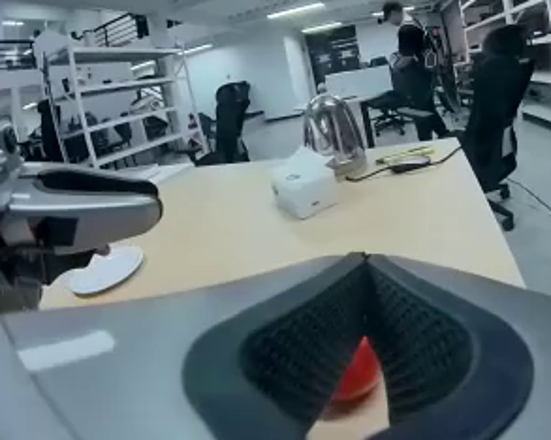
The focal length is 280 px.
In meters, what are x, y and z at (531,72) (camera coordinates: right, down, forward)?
(1.204, -0.632, 0.862)

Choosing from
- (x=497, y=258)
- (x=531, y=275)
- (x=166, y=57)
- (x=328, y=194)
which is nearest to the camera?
(x=497, y=258)

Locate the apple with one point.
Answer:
(354,369)

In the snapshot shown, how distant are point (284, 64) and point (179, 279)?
195.03 inches

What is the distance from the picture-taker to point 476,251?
1.062 ft

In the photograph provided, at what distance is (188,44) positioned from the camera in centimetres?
500.9

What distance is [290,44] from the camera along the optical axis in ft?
14.607

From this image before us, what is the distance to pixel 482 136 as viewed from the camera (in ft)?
3.451

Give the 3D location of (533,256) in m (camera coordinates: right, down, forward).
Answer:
(1.199, 0.285, 1.076)

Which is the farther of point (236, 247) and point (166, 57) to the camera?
point (166, 57)

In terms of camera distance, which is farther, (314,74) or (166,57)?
(314,74)

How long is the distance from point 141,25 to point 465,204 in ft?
24.030

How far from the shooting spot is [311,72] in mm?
4721

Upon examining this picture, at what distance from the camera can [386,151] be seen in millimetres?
778

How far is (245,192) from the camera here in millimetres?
787

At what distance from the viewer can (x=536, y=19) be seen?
1.772 m

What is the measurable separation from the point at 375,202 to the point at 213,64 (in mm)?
5663

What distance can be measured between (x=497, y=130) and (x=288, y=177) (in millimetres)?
1130
